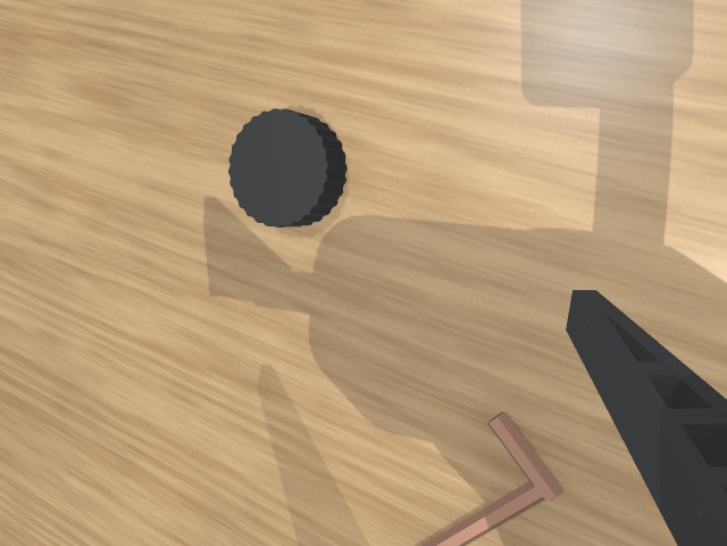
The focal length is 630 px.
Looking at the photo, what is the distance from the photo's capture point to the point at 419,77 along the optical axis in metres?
0.168

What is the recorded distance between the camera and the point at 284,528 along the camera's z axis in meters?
0.199

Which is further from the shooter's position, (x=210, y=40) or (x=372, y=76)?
(x=210, y=40)

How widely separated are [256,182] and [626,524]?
0.132 m

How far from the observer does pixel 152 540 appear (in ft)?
0.735

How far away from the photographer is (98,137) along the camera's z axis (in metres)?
0.220

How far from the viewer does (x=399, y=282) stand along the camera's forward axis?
0.576 feet

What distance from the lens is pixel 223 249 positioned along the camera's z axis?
0.201 metres

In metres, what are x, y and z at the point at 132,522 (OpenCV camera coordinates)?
(-0.084, 0.090, 0.228)

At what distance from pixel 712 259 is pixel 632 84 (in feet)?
0.145

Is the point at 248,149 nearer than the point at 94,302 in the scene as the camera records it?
Yes

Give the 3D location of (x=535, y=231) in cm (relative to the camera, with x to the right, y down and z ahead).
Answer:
(4.3, -1.0, 15.9)

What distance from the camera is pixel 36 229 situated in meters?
0.237

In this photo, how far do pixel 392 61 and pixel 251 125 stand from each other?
0.043 m

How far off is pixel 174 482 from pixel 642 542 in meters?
0.148

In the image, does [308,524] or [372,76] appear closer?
[372,76]

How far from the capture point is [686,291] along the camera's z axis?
0.145 meters
